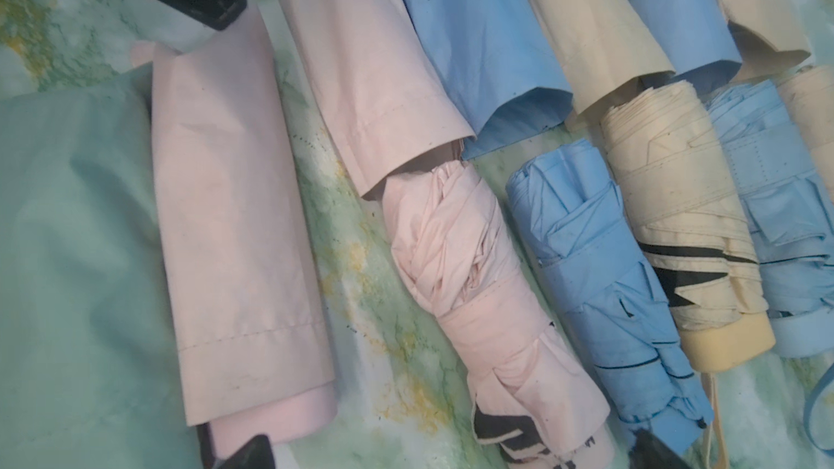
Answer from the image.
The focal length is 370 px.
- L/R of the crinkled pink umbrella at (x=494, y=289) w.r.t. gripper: Right
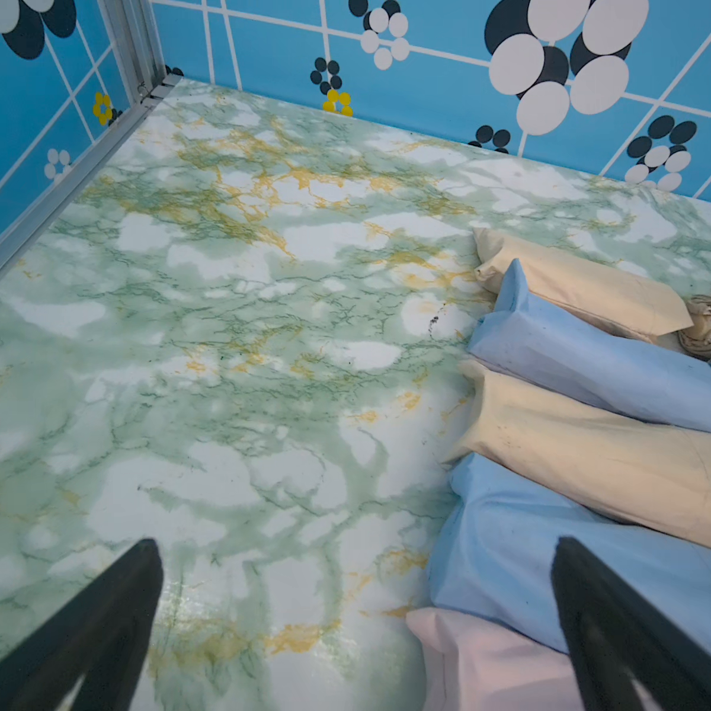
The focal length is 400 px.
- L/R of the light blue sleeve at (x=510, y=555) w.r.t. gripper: Right
